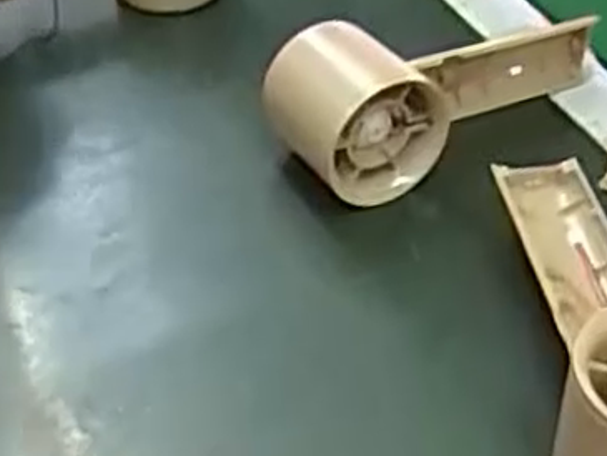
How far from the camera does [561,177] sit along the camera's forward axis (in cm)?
43.6

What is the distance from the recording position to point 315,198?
46.2 cm

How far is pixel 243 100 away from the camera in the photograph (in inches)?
19.79

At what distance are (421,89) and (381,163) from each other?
0.037 m

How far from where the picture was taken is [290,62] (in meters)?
0.460

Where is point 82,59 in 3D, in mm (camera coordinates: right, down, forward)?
(-108, -83, 568)

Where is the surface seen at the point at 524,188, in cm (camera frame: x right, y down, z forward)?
(8.5, -1.5, 43.3)

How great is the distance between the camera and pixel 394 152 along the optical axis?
1.518 feet

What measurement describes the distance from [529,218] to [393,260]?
0.056m

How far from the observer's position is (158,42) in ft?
1.849

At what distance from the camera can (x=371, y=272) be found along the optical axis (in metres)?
0.438

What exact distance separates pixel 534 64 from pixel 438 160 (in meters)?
0.075

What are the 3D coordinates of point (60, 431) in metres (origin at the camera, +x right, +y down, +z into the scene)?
(-0.078, 0.066, 0.376)

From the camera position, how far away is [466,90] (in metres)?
0.493

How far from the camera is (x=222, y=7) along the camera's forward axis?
22.64 inches
